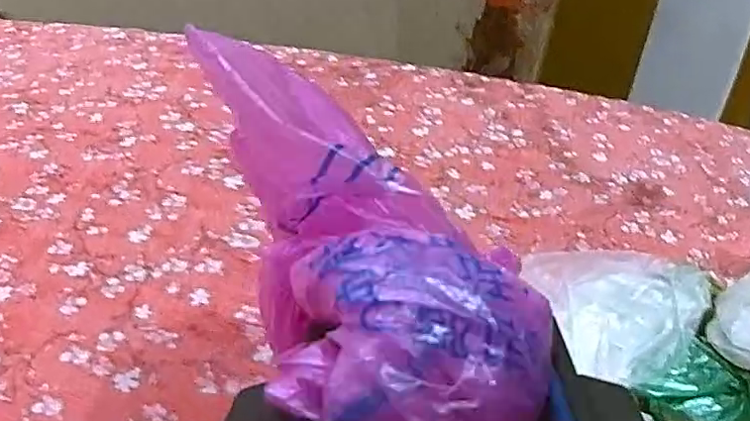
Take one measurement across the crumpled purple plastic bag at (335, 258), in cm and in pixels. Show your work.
True size ≈ 4.4 cm
Endpoints: (266, 336), (409, 176)
Size in the image = sqrt((409 - 266)^2 + (336 - 176)^2) = 215 px
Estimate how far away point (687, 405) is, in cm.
22.7
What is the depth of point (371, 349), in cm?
9.0
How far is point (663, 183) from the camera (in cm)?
41.7
